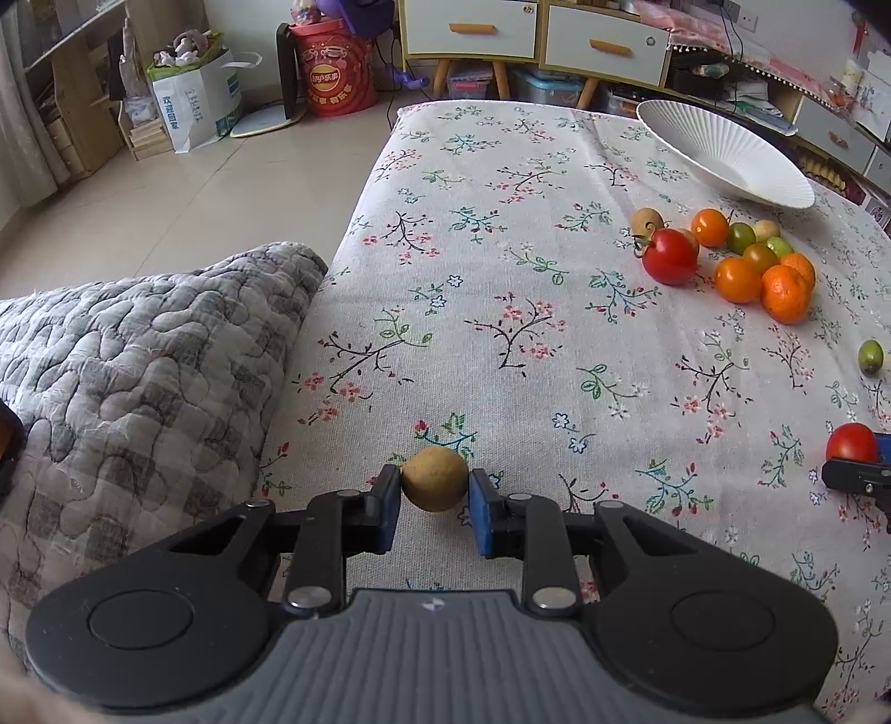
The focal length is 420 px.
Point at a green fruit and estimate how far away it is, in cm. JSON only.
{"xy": [740, 237], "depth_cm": 24.3}
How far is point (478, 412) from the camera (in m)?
0.193
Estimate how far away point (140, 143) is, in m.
1.095
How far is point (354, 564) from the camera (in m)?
0.158
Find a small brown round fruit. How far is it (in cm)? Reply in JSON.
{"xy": [434, 476], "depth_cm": 14.1}
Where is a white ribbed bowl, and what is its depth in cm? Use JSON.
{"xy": [722, 152], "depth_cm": 32.5}
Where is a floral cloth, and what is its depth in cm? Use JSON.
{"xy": [487, 315], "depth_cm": 22.5}
